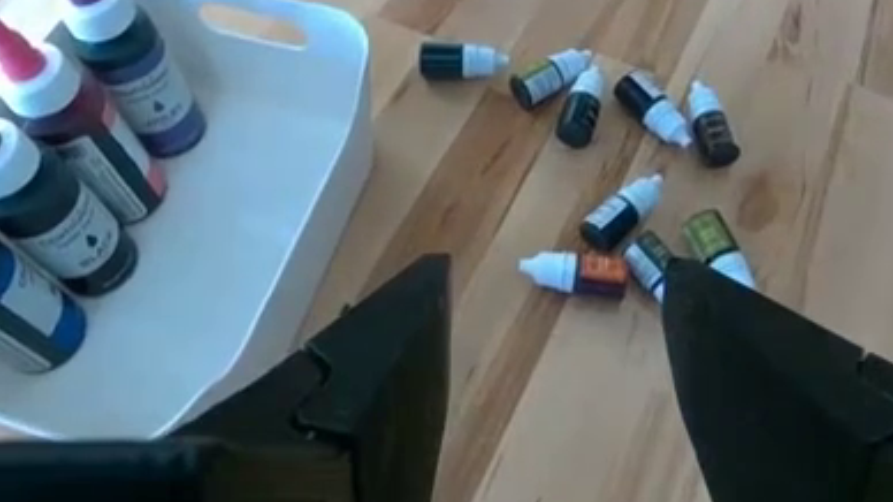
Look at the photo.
If an object at the centre and the white square plastic tray at column 192, row 330 were listed from right to left, would the white square plastic tray at column 192, row 330 be listed after or before the centre object?
Options: after | before
after
Nudging the dark food coloring bottle at column 19, row 183 so it sits nearer the image's vertical centre line means moving it which way, left or right?
Options: right | left
right
If the dark food coloring bottle at column 19, row 183 were removed, would the number of items to the left of the gripper, from the camera's view, go down?
Options: no | yes
yes
